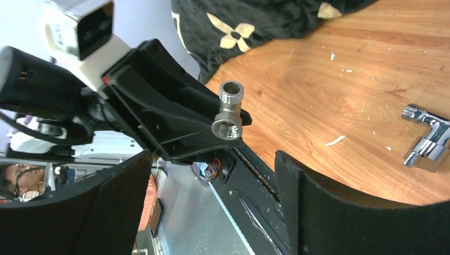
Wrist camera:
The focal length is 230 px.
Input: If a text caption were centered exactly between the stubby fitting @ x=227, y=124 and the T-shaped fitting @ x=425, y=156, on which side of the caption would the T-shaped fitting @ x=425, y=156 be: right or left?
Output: right
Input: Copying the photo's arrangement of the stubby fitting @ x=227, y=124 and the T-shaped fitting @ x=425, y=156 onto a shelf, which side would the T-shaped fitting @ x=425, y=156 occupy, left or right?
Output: right
